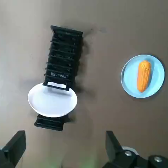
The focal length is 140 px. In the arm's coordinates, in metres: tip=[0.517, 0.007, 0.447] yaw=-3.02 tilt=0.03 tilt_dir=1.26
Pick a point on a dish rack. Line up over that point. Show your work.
Dish rack: at (63, 59)
Spot straight below the gripper: (73, 82)
Offset right in the picture ≈ -0.043 m
Offset up in the picture ≈ 0.096 m
Picture right, in the arm's axes = (cos(yaw), sin(yaw)) = (cos(-3.02), sin(-3.02)) = (-0.993, -0.121)
Picture up, in the arm's axes = (-sin(yaw), cos(yaw)) = (0.121, -0.993)
Move = offset right · picture right + offset up · picture up = -0.043 · (-0.993, -0.121) + 0.096 · (0.121, -0.993) = (0.054, -0.090) m
Target = tip + move = (0.517, 0.007) + (0.054, -0.090) = (0.571, -0.083) m
Distance to move = √(0.054² + (-0.090)²) = 0.105 m
Already lined up (within 0.02 m)? 0.105 ≥ 0.02, so no
